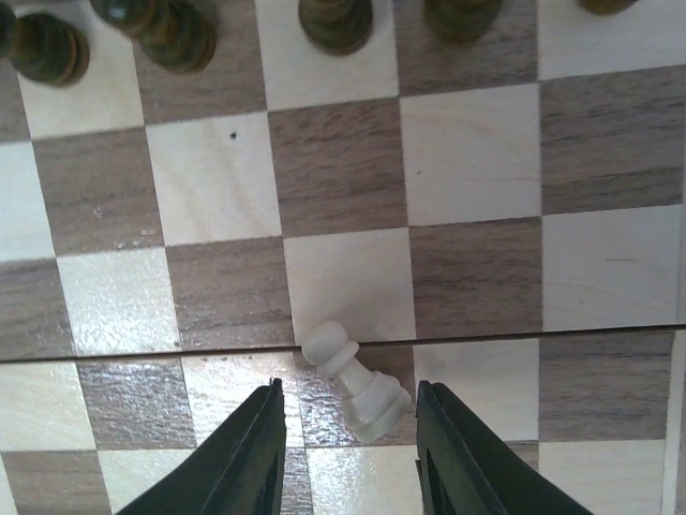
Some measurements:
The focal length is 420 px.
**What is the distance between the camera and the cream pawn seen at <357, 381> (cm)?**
9.8 cm

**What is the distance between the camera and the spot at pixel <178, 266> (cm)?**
10.7 cm

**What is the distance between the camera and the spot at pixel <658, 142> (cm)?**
9.1 cm

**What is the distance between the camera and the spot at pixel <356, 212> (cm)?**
10.0 cm

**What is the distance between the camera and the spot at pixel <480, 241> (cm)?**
9.9 cm

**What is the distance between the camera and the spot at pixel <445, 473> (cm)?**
7.1 cm

